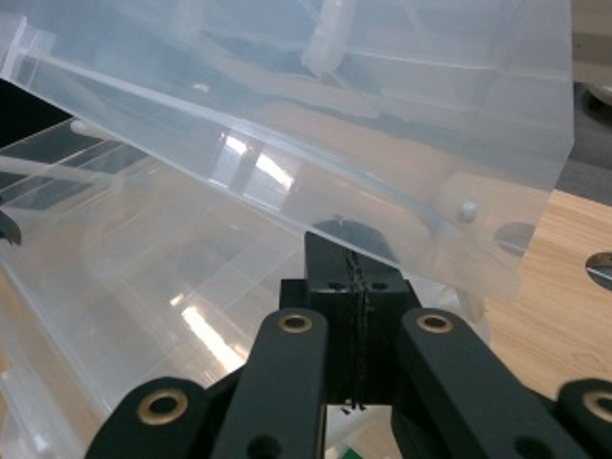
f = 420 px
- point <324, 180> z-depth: 9.8cm
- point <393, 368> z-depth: 8.1cm
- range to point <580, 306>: 32.5cm
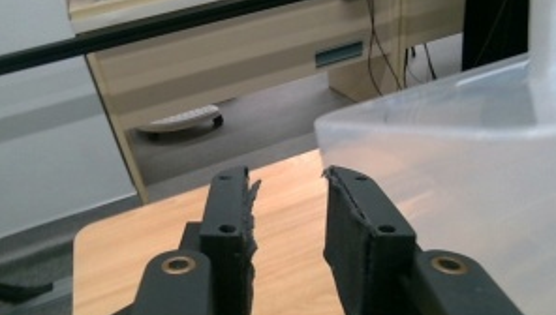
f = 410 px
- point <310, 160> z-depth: 57.2cm
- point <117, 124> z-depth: 139.4cm
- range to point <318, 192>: 50.3cm
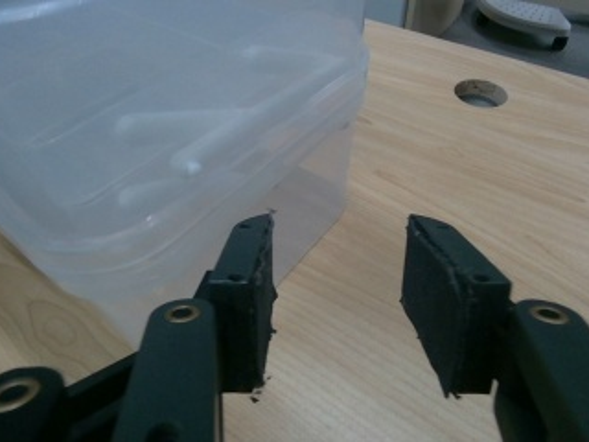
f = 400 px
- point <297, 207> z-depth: 23.0cm
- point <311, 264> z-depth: 26.1cm
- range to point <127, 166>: 14.2cm
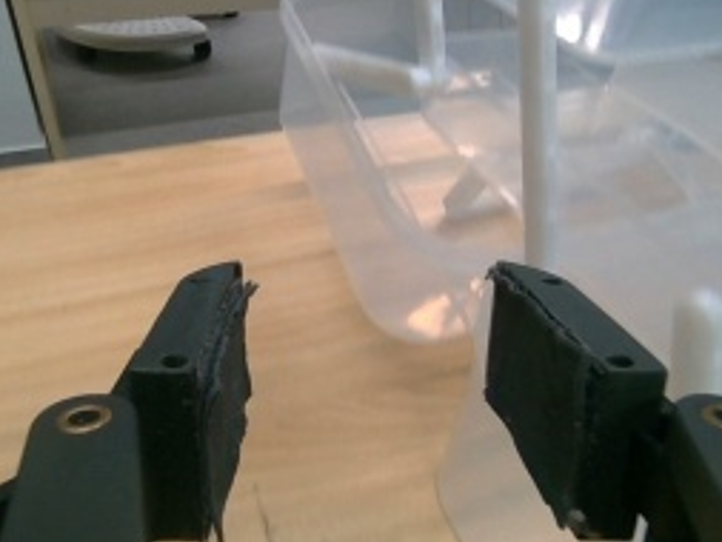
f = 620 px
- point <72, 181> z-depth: 38.1cm
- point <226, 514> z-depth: 23.9cm
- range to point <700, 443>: 6.6cm
